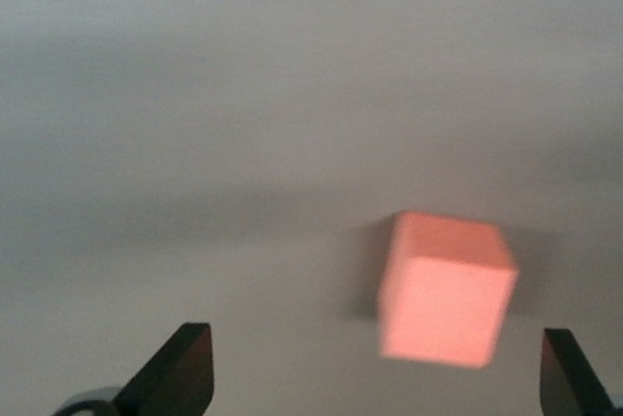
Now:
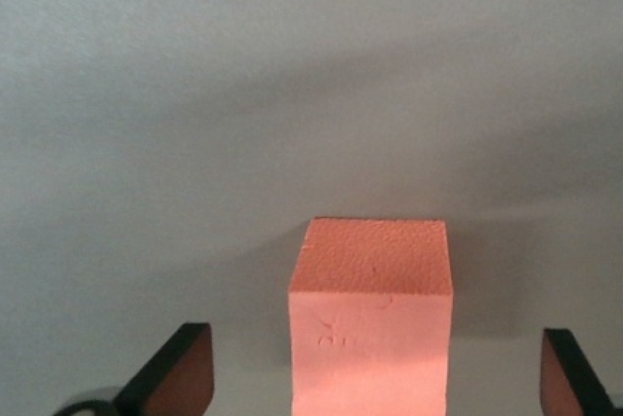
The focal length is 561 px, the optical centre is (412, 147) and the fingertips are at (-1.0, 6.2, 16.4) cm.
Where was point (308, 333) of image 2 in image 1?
[415, 286]
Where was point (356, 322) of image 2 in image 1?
[445, 283]
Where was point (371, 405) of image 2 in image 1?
[442, 341]
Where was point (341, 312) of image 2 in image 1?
[439, 275]
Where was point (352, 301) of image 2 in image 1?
[448, 268]
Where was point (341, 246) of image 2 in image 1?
[428, 232]
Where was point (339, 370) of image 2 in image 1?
[428, 314]
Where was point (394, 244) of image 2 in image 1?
[464, 236]
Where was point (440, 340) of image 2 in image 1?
[495, 302]
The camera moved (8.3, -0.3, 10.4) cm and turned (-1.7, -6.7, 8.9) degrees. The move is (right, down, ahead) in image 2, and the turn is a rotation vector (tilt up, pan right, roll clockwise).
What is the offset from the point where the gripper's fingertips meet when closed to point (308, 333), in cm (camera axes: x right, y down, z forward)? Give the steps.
In image 1: (415, 286)
Lens distortion: small
Without the rotation = (415, 286) rotated by (1.7, 6.7, -8.9) degrees = (501, 263)
Shift in x = 501 - 308 = 193 px
Pixels from centre = 501 - 412 = 89 px
Depth = (focal length * move right - pixels from centre * move ahead) / shift = (561 * 8.3 - 89 * 10.4) / 193 = (4656.3 - 925.6) / 193 = 3730.7 / 193 = 19.3 cm
Right of the camera = (x - centre x) * depth / focal length = (308 - 412) * 19.3 / 561 = -3.6 cm
Down from the camera = (y - centre y) * depth / focal length = (333 - 147) * 19.3 / 561 = 6.4 cm
From the fingertips = (right, down, depth) - fingertips = (-3.6, 6.4, 19.3) - (-1.0, 6.2, 16.4) = (-2.6, 0.2, 2.9) cm
Between the fingers? no
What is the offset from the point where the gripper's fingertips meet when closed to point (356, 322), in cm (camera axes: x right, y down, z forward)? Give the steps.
In image 1: (445, 283)
Lens distortion: small
Without the rotation = (445, 283) rotated by (1.7, 6.7, -8.9) degrees = (531, 256)
Shift in x = 531 - 356 = 175 px
Pixels from centre = 531 - 412 = 119 px
Depth = (focal length * move right - pixels from centre * move ahead) / shift = (561 * 8.3 - 119 * 10.4) / 175 = (4656.3 - 1237.6) / 175 = 3418.7 / 175 = 19.5 cm
Right of the camera = (x - centre x) * depth / focal length = (356 - 412) * 19.5 / 561 = -1.9 cm
Down from the camera = (y - centre y) * depth / focal length = (322 - 147) * 19.5 / 561 = 6.1 cm
From the fingertips = (right, down, depth) - fingertips = (-1.9, 6.1, 19.5) - (-1.0, 6.2, 16.4) = (-0.9, -0.1, 3.1) cm
Between the fingers? no
